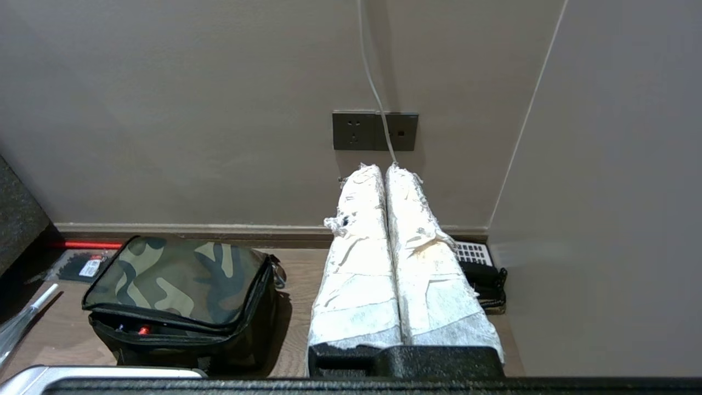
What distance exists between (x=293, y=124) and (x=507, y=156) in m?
0.49

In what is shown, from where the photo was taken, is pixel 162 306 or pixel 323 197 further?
pixel 323 197

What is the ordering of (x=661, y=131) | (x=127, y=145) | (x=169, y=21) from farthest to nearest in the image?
(x=127, y=145)
(x=169, y=21)
(x=661, y=131)

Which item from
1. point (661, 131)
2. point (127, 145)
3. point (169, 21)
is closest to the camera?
point (661, 131)

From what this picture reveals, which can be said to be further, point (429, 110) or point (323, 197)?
point (323, 197)

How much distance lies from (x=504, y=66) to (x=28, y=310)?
117.4 centimetres

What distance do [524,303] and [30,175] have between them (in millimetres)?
1192

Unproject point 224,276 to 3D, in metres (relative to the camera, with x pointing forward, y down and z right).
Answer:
(0.714, 0.157, -0.259)

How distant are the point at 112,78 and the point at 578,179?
874mm

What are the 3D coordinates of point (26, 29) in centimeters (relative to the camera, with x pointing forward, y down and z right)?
(64.3, -30.4, -59.2)

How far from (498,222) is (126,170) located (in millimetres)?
923

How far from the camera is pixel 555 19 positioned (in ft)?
2.04

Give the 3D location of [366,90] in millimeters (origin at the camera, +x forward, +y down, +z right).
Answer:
(710, -215, 26)

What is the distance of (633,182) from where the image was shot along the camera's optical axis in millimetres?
454

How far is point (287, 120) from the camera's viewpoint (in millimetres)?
756

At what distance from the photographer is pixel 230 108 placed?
73.8 cm

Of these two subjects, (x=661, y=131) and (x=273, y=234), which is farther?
(x=273, y=234)

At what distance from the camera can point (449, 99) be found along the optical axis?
72.2 centimetres

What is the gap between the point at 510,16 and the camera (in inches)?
24.40

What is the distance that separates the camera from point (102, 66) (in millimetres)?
684

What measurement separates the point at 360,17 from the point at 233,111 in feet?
1.04

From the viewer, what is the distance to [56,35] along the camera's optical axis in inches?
25.51

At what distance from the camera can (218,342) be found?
62.9 cm
